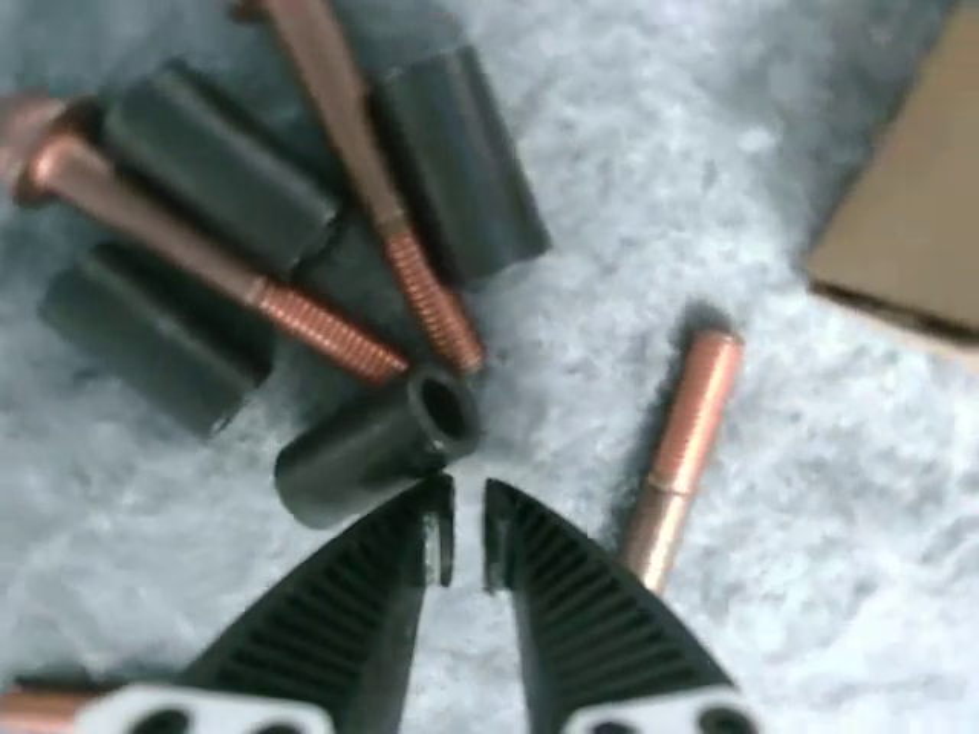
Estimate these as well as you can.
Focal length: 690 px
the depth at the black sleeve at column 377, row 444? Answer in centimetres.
Estimated at 11.1 cm.
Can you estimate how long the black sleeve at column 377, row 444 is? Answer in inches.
Approximately 1.4 in.
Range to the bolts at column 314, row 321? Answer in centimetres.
11.7 cm or so.
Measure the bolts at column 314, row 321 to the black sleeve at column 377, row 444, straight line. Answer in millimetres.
Best guess: 24 mm.
